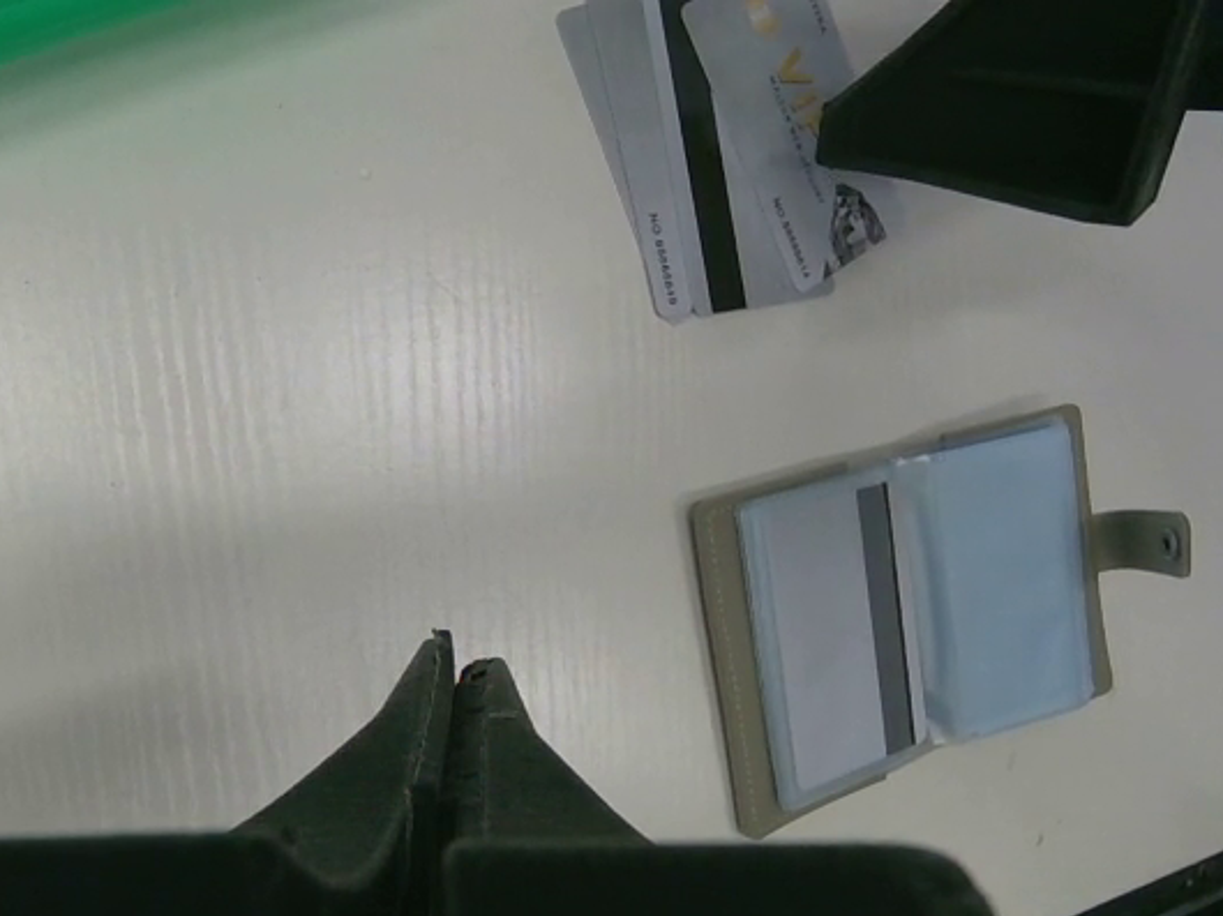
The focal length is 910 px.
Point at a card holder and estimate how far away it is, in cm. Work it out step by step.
Pixel: (903, 598)
Edge pixels: (905, 448), (979, 736)
Apparent span = sqrt((979 - 905)**2 + (736 - 448)**2) = 297 px
True span ~ 9.9 cm
Depth = focal length * true span / apparent span = 910 * 9.9 / 297 = 30.3 cm
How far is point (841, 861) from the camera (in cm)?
3.4
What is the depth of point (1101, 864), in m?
0.35
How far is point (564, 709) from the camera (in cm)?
24.3
